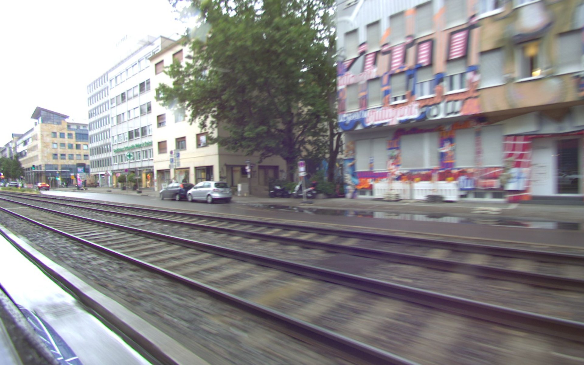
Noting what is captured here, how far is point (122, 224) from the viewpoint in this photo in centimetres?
1213

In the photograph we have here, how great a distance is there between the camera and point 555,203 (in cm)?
1350

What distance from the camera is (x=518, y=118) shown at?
1435 cm

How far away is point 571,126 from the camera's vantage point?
13.2m

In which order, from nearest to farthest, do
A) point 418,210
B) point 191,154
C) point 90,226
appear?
1. point 90,226
2. point 418,210
3. point 191,154

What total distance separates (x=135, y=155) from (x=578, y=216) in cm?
4959

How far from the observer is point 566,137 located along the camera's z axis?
45.6 feet

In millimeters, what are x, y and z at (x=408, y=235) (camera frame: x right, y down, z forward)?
(3057, 1324, 7641)

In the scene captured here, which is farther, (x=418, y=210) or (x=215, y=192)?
(x=215, y=192)

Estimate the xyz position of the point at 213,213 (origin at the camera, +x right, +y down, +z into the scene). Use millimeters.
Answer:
(-3907, 1632, 16011)

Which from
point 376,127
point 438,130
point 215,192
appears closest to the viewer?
point 438,130

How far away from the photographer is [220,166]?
99.3 ft

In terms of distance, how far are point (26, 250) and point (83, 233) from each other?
9.98 feet

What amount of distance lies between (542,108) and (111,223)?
748 inches

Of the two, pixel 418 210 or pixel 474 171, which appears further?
pixel 474 171

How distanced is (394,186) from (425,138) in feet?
10.2

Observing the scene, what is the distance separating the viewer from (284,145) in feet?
89.5

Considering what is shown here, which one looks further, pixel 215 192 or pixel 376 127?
pixel 215 192

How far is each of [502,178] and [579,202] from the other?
9.56 feet

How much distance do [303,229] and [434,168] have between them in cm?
1166

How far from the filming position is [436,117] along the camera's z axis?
1570 cm

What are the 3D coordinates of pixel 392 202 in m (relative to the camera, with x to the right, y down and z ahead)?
(6.06, 1.15, 17.50)

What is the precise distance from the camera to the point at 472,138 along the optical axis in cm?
1577
